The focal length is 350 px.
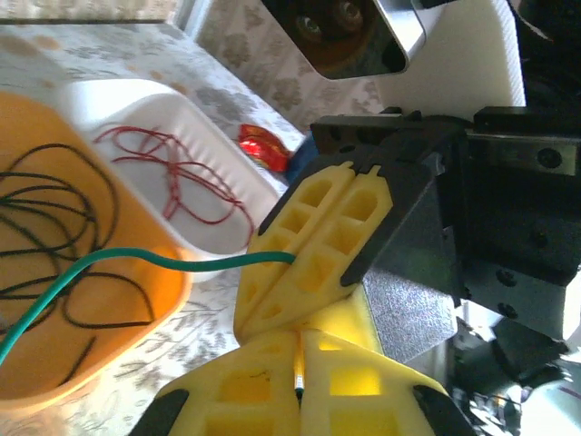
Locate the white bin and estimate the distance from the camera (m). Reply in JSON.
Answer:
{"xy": [227, 177], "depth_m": 0.445}

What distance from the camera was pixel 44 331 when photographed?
0.256 m

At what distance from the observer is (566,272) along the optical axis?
0.329 ft

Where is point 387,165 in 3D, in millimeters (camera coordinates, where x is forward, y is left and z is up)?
(103, -27, 15)

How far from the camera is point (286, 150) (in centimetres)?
58.1

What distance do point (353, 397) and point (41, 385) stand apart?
0.265 metres

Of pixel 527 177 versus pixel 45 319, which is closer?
pixel 527 177

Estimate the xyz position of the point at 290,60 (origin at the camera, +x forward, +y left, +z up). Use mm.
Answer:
(707, 5, 317)

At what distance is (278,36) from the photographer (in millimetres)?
695

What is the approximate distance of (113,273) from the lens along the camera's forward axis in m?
0.312

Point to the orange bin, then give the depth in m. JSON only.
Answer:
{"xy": [36, 363], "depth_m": 0.242}

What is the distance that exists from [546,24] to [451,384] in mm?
468

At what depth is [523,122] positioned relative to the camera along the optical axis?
0.099 metres

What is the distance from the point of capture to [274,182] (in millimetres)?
547

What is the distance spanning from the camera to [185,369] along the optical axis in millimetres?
299

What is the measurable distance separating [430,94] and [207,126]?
1.166ft

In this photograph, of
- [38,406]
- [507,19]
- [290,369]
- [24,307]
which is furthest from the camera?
[24,307]

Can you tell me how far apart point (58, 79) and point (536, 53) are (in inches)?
19.46

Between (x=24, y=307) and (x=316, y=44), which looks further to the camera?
(x=24, y=307)
